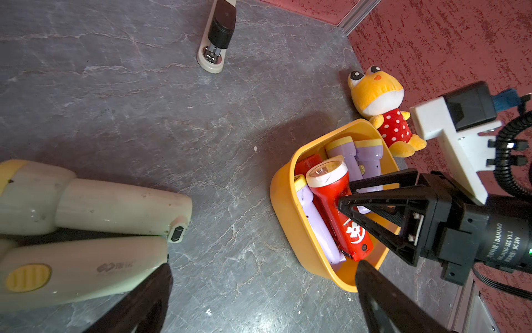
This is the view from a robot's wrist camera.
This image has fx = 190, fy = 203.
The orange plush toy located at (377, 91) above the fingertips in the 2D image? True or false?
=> true
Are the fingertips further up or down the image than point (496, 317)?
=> up
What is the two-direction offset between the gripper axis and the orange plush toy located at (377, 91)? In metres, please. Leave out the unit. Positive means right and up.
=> 0.238, 0.040
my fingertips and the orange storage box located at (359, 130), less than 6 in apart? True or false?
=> false
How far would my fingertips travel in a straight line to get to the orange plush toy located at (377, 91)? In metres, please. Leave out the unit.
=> 0.424
